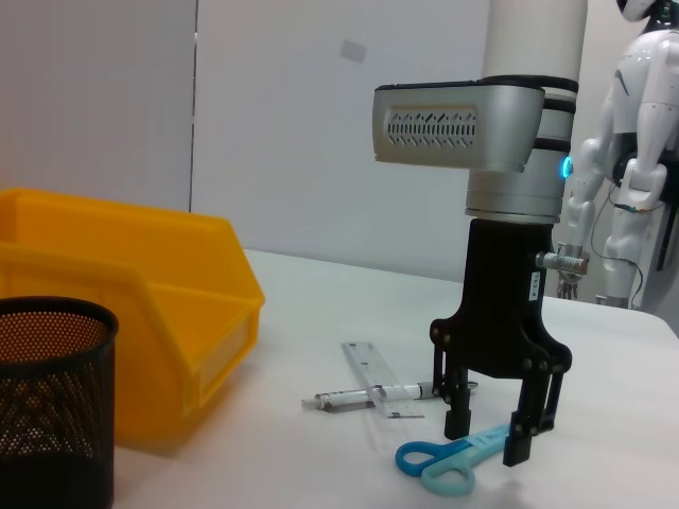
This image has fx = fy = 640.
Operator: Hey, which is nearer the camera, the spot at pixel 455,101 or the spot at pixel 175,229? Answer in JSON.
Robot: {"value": "spot at pixel 455,101"}
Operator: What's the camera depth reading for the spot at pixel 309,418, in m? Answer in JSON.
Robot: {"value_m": 0.458}
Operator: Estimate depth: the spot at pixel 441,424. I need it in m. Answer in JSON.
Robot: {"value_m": 0.469}
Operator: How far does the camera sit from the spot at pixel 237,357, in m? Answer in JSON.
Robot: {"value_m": 0.469}
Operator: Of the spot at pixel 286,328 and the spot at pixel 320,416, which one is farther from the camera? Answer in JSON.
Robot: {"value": "spot at pixel 286,328"}
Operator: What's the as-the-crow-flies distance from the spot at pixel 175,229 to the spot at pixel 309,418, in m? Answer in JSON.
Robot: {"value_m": 0.175}
